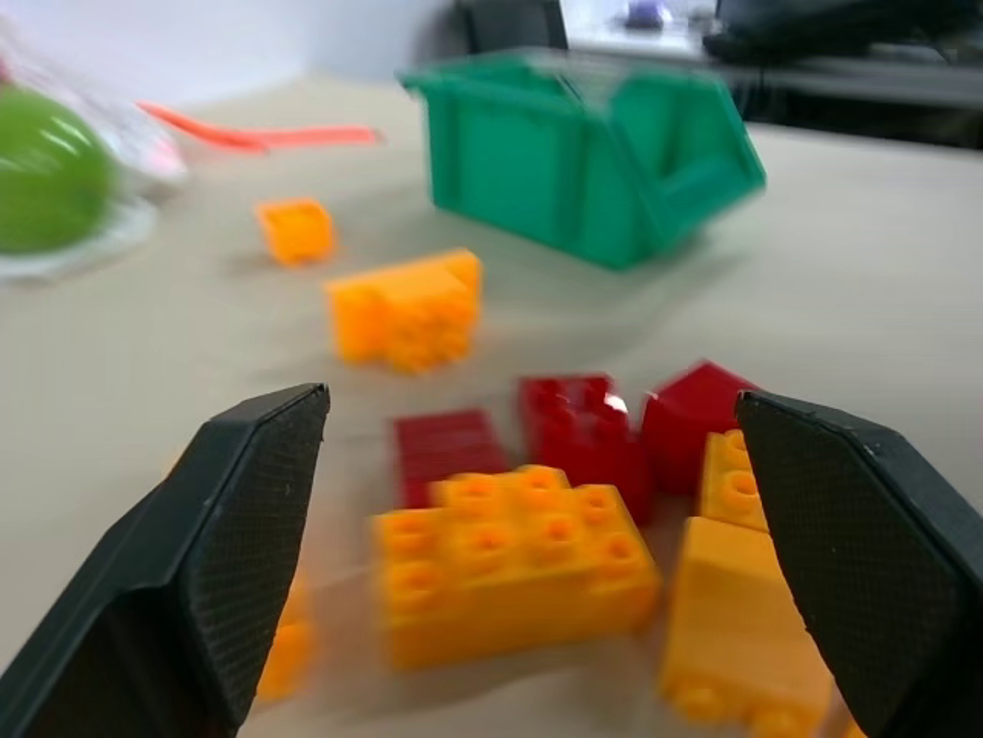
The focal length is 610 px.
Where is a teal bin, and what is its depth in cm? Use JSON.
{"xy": [595, 160], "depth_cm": 28.4}
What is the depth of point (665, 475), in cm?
16.9
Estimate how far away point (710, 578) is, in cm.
11.8
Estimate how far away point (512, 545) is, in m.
0.13
